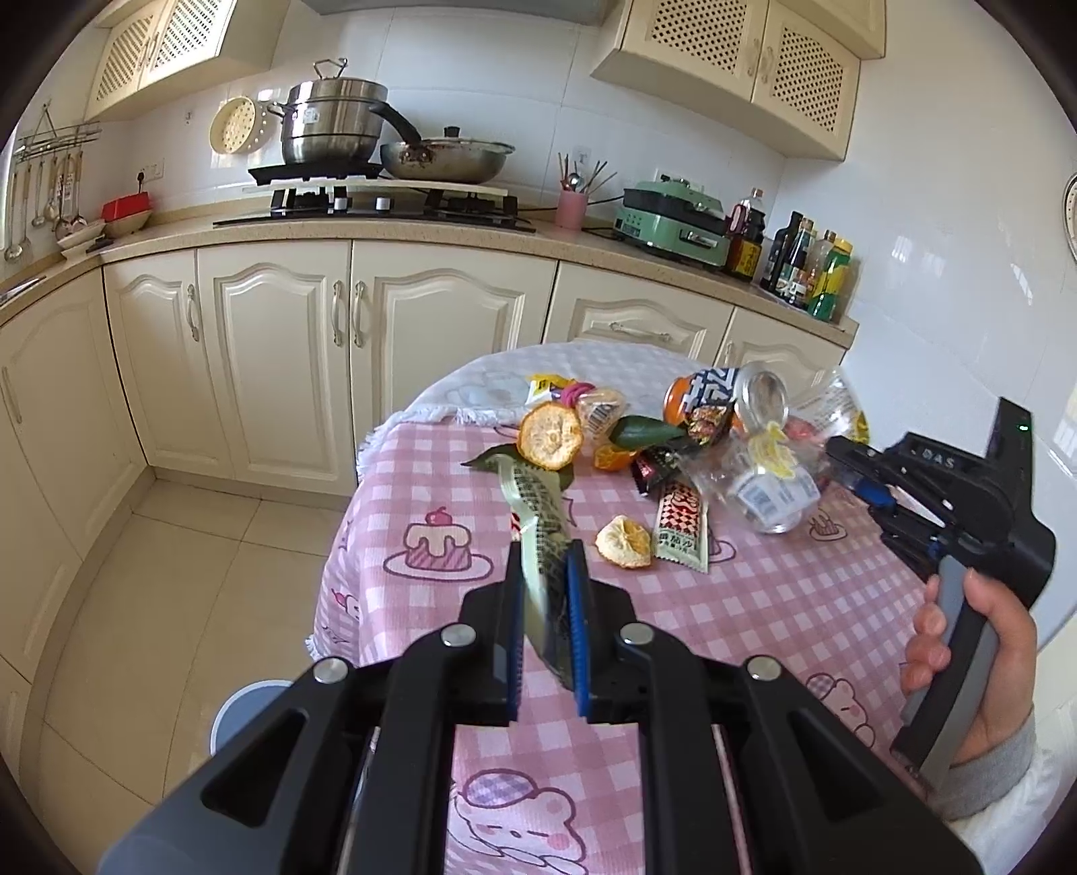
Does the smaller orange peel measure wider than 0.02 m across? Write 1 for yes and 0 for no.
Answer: 1
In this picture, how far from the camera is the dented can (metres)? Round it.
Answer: 0.23 m
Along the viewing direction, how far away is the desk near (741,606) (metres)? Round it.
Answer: 0.21 m
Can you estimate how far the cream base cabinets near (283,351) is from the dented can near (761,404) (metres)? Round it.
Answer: 0.92 m
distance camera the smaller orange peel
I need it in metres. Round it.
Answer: 0.23 m
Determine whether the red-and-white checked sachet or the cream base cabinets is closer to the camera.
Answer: the red-and-white checked sachet
